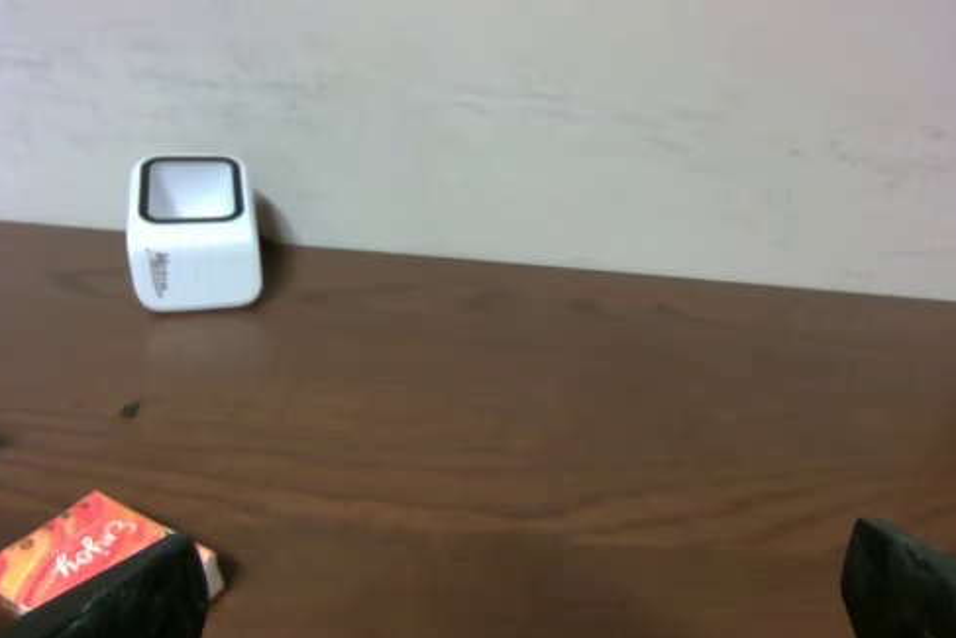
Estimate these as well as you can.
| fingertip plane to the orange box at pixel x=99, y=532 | 12.9 centimetres |
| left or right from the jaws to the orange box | Left |
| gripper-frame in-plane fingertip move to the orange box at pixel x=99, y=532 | 16.8 centimetres left / 10.2 centimetres down |
